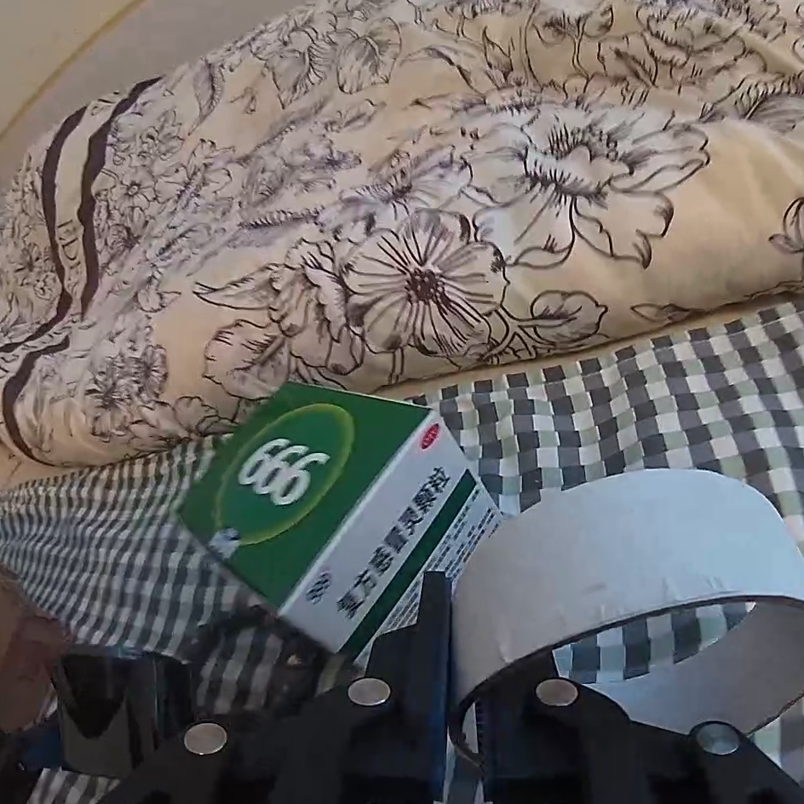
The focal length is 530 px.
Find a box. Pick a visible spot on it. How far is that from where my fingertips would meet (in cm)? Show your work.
Where the fingertips would meet: pixel (462, 597), depth ≈ 12.9 cm
Box: pixel (333, 497), depth ≈ 14.8 cm
Forward = object depth − fingertip depth = 14.8 − 12.9 = 1.9 cm
Right of the fingertips ≈ -3.7 cm
Down from the fingertips ≈ -2.4 cm
Straight-line distance = √(forward² + right² + down²) = √(1.9² + (-3.7)² + (-2.4)²) = 4.8 cm
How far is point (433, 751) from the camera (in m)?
0.071
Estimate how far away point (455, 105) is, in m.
0.333
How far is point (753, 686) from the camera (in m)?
0.116
